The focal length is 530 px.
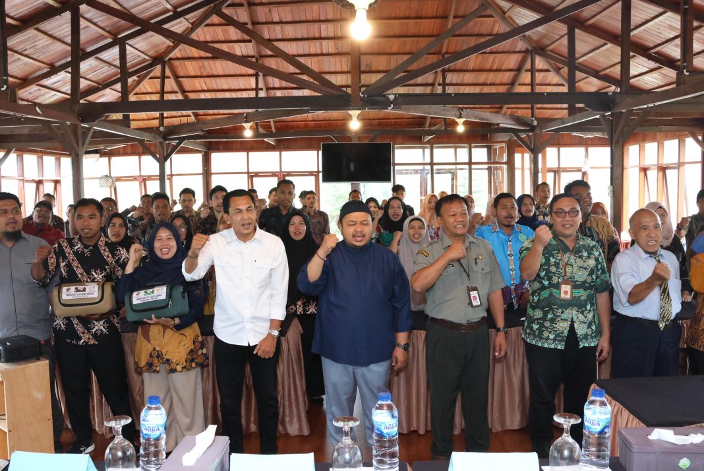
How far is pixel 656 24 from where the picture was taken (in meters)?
7.62

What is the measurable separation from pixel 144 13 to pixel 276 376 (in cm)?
731

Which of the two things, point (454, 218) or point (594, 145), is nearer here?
point (454, 218)

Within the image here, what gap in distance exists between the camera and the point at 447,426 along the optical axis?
8.93ft

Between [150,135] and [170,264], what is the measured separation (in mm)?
9031

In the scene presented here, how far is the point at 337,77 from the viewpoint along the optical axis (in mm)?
10914

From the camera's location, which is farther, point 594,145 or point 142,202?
point 594,145

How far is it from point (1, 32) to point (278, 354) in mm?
5207

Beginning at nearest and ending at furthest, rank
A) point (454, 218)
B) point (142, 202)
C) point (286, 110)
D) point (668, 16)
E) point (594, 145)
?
point (454, 218)
point (142, 202)
point (668, 16)
point (286, 110)
point (594, 145)

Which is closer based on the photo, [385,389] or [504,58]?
[385,389]

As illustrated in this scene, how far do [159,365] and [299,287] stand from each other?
91 centimetres

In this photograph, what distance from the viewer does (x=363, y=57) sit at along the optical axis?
33.7ft

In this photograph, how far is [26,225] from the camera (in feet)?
16.2

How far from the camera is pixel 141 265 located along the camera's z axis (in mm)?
2957

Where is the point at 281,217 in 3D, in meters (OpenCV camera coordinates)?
(-0.63, -0.16, 4.73)

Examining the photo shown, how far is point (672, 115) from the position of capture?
10422 millimetres

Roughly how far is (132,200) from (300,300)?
41.9 feet

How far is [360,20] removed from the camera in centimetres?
331

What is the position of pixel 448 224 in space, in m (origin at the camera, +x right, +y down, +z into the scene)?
(0.48, -0.05, 2.62)

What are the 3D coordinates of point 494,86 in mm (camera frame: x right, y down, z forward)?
(3160, -3291, 11711)

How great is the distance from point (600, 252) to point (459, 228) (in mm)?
780

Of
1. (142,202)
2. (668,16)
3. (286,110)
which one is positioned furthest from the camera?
(286,110)

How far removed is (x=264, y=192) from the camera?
15.1m
